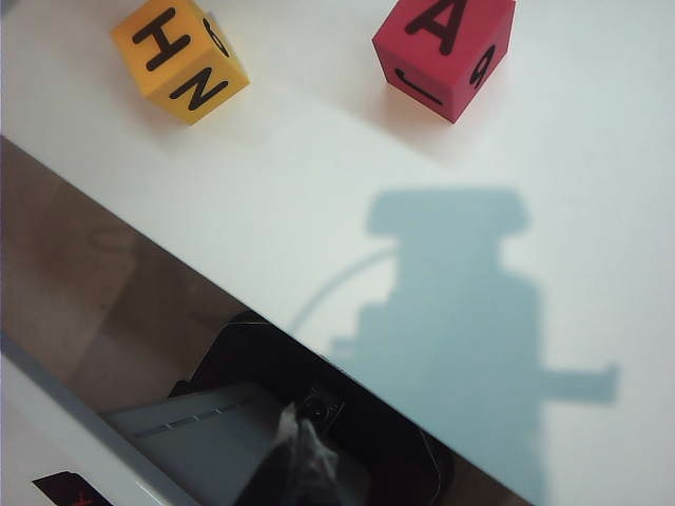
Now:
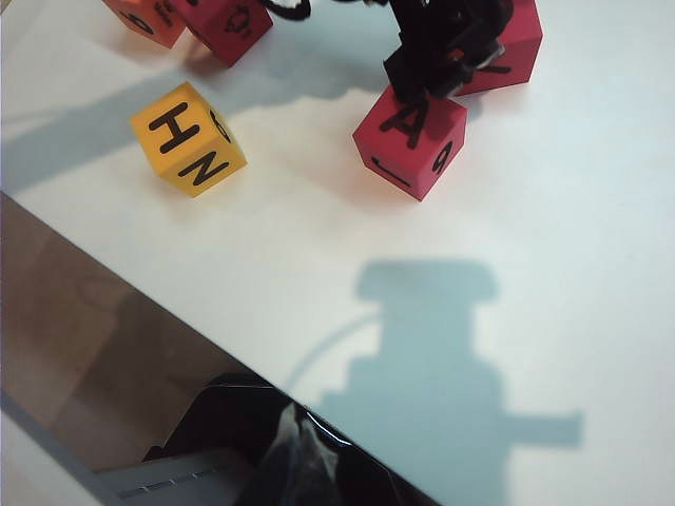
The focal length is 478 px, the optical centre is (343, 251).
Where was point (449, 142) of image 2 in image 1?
[492, 46]
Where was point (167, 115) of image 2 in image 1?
[152, 24]
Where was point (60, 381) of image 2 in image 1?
[87, 317]
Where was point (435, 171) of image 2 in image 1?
[472, 84]
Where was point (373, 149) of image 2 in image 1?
[398, 57]
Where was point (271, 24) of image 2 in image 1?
out of view
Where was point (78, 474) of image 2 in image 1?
[89, 422]
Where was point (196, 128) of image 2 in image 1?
[186, 38]
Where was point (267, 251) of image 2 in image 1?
[276, 186]
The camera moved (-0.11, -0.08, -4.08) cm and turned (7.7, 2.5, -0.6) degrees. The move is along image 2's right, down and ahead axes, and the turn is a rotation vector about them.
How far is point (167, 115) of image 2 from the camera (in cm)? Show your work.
Same point in image 1: (152, 24)
Lens distortion: small
With the camera's turn undone = (152, 24) rotated by (-7.7, -2.5, 0.6) degrees = (140, 93)
Disparity in x = 140 - 167 = -27 px
Pixels from centre = 140 - 343 = -203 px
Depth = (focal length · move right - pixels from centre · move ahead) / disparity = (478 · (-0.11) - (-203) · (-4.08)) / (-27) = (-52.58 - 828.24) / (-27) = -880.82 / (-27) = 32.6 cm
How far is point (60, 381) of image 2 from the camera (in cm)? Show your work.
Same point in image 1: (87, 317)
Lens distortion: small
With the camera's turn undone = (87, 317) rotated by (-7.7, -2.5, 0.6) degrees = (51, 384)
Disparity in x = 51 - 60 = -9 px, too small to triangulate
Depth ≈ 121.2 cm
